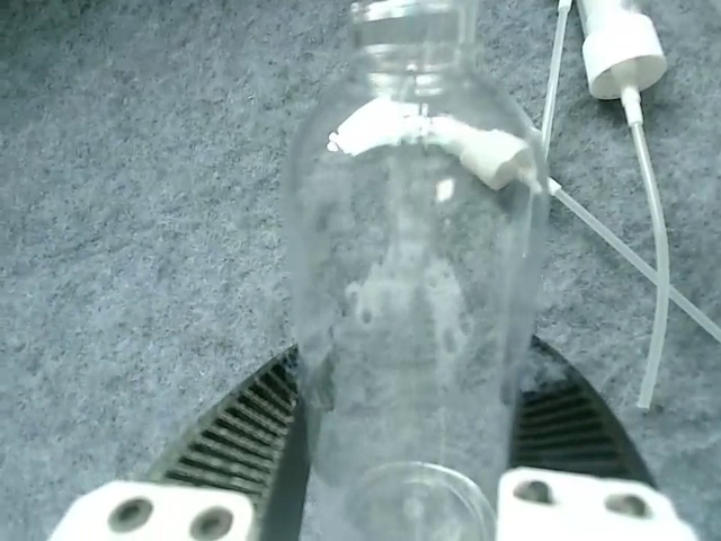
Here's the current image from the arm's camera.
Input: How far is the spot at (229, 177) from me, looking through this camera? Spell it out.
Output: Twenty-two centimetres
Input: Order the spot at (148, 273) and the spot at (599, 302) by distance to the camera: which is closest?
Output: The spot at (599, 302)
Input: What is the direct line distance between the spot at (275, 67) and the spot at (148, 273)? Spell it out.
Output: Eleven centimetres
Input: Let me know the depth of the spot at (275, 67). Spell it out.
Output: Twenty-two centimetres
